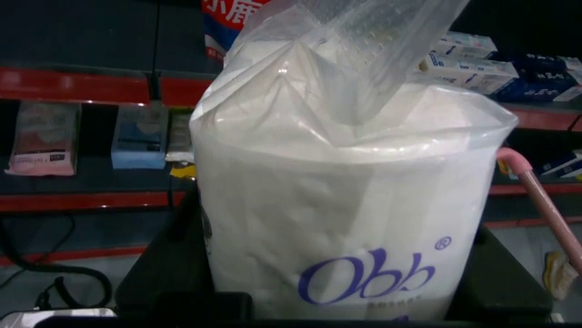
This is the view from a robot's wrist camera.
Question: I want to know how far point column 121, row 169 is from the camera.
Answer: 0.739 meters

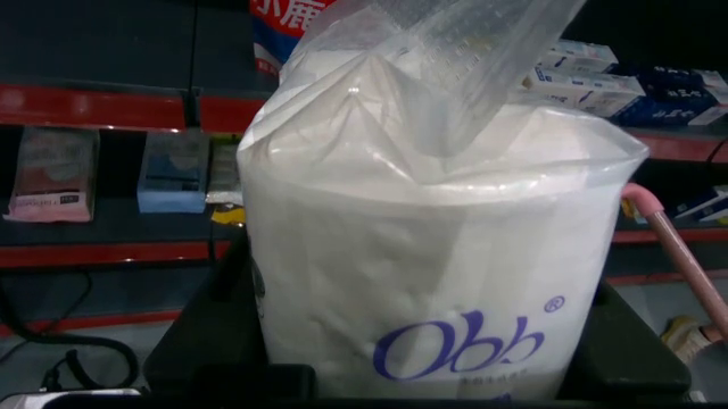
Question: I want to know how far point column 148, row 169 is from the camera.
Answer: 0.726 meters

